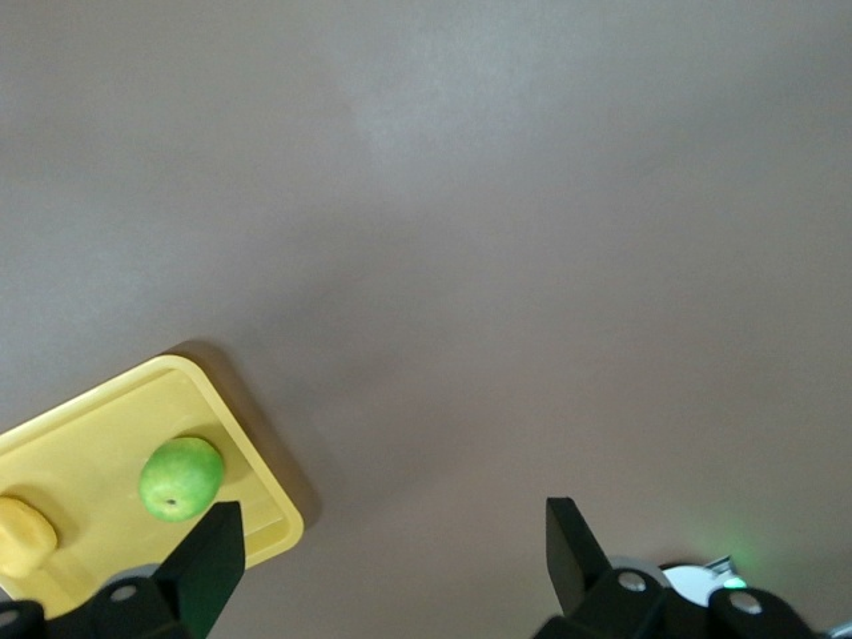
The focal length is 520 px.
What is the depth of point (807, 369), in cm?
60.5
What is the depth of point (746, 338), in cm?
58.7
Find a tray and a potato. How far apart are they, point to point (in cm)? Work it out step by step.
Tray: at (269, 495), depth ~ 59.9 cm
Potato: at (24, 535), depth ~ 56.0 cm
Gap in the image plane ~ 26.0 cm
Depth gap = 59.9 - 56.0 = 3.9 cm
Straight-line distance = sqrt(gap in the image plane**2 + depth gap**2) = sqrt(26.0**2 + 3.9**2) = 26.3 cm
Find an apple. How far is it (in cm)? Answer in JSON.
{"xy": [181, 479], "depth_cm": 51.0}
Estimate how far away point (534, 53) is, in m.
0.48
